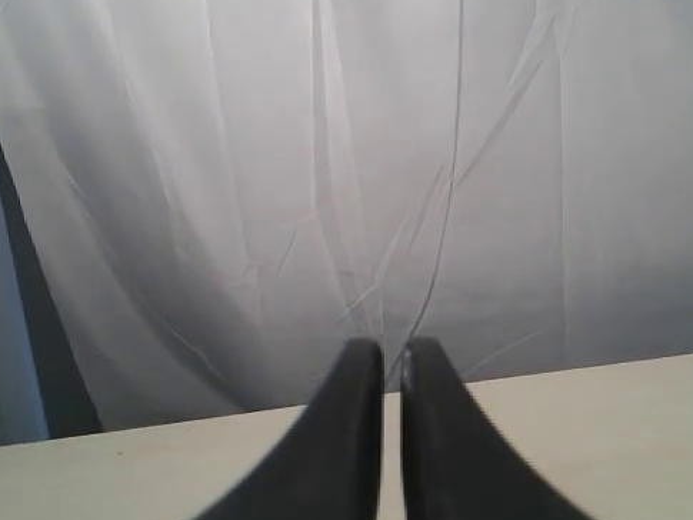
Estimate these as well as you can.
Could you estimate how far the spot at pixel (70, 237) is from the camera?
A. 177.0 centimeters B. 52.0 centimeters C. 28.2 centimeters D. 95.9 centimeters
D.
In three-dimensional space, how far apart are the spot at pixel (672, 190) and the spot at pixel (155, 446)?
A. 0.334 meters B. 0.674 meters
B.
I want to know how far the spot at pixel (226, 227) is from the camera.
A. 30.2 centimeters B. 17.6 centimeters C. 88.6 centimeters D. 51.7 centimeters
C.
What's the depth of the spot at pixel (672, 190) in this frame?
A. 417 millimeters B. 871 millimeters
B.
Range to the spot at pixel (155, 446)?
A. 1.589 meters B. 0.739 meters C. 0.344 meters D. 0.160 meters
B.
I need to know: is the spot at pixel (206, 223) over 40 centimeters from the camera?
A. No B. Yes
B.
